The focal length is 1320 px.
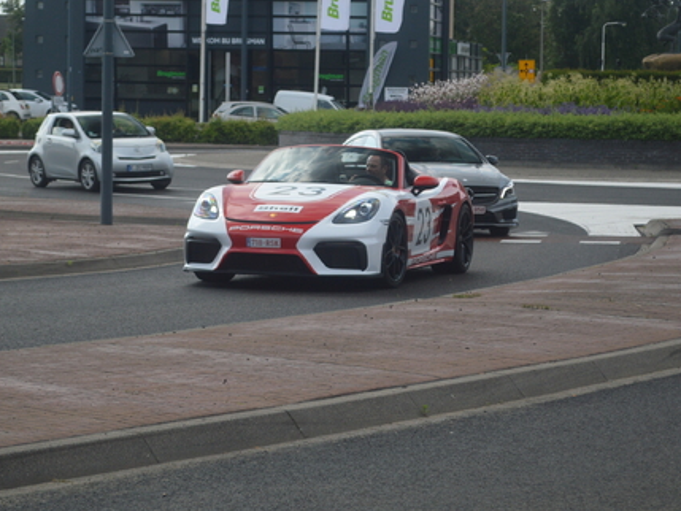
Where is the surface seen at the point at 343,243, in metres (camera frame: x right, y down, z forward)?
(0.03, -0.11, 11.92)

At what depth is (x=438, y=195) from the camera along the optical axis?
534 inches

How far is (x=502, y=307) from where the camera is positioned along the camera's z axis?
34.0 feet

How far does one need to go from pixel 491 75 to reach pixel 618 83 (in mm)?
4649

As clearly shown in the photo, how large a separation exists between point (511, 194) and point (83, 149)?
11.0 meters

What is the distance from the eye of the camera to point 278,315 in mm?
10610

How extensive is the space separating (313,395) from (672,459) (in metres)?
1.78

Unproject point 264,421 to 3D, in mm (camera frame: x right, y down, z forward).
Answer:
(-363, 791, 6278)

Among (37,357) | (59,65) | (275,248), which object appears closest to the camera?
(37,357)

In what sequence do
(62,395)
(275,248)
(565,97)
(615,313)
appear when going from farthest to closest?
(565,97) → (275,248) → (615,313) → (62,395)

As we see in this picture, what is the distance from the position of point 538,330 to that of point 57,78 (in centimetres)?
4069

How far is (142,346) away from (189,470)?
2.69 meters

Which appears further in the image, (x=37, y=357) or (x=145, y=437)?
(x=37, y=357)

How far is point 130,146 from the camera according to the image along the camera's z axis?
2622cm

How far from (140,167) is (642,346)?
18.7 metres

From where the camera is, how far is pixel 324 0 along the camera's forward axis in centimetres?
5241

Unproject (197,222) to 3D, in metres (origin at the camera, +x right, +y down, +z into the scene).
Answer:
(-1.33, -0.30, 12.26)

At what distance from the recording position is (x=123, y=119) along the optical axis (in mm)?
27064

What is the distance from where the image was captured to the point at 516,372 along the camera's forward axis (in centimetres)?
760

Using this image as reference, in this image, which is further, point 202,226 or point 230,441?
point 202,226

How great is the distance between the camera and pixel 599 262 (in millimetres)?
15124

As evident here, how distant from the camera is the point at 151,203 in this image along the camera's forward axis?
23.1 m

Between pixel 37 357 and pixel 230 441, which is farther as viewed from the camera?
pixel 37 357
